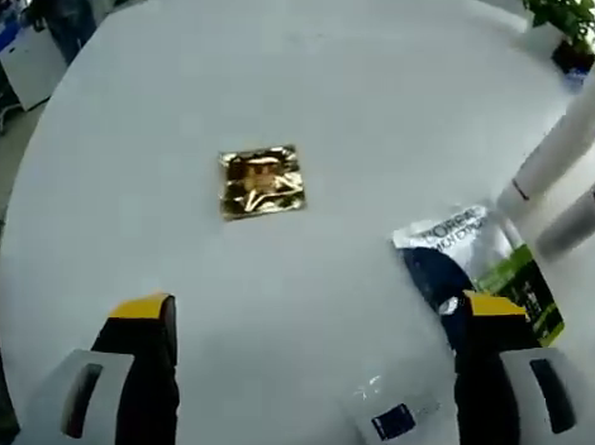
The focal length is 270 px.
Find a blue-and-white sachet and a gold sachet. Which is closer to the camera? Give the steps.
Blue-and-white sachet: at (452, 239), depth ≈ 17.8 cm
Gold sachet: at (261, 181), depth ≈ 20.4 cm
Comparison: 17.8 < 20.4
Closer: blue-and-white sachet
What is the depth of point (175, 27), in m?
0.40
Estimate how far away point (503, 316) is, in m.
0.07
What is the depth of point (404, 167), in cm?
22.0
